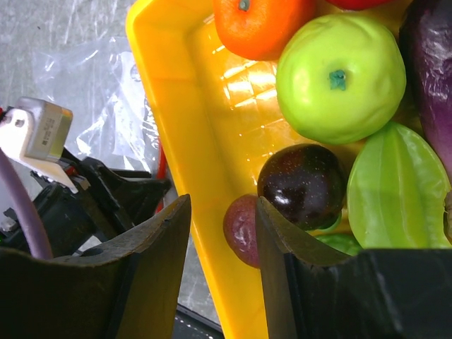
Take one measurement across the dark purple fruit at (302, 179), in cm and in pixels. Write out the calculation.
Actual size ≈ 6.2 cm
Edges: (273, 155), (340, 211)
Apparent size = √((340 − 273)² + (211 − 155)²) = 87 px
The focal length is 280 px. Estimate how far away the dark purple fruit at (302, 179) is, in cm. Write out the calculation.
Depth = focal length × actual size ÷ apparent size = 280 × 6.2 ÷ 87 = 20.0 cm
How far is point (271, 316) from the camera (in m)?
0.091
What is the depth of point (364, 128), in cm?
15.8
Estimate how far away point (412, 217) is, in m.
0.160
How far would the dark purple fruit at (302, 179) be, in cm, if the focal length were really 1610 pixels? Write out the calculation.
Depth = focal length × actual size ÷ apparent size = 1610 × 6.2 ÷ 87 = 114.7 cm
